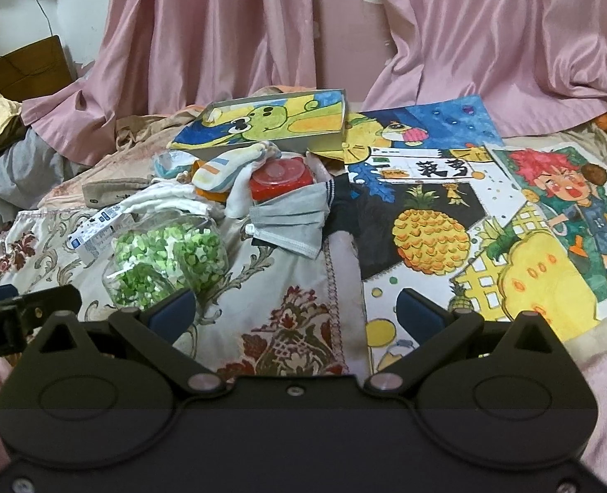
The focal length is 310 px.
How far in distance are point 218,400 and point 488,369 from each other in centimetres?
5.9

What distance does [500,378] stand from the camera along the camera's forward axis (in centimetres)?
5.4

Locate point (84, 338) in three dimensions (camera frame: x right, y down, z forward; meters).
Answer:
(-0.061, 0.026, 0.067)

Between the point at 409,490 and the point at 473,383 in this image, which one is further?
the point at 473,383

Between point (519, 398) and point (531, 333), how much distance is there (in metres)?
0.039

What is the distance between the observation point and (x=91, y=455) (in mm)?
34

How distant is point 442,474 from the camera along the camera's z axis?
0.035 m

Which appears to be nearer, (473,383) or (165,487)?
(165,487)

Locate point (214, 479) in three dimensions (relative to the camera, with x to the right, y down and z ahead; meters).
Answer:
(-0.014, 0.036, 0.036)

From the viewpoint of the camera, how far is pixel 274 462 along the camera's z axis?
40 millimetres

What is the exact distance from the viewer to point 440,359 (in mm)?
67

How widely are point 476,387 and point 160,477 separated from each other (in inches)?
2.43

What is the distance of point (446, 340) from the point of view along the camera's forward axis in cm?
7.5

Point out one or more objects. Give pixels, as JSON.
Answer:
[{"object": "face mask", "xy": [291, 222]}, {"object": "drawings", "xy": [432, 226]}]

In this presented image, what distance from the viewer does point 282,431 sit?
47 millimetres

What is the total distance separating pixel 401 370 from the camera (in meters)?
0.063
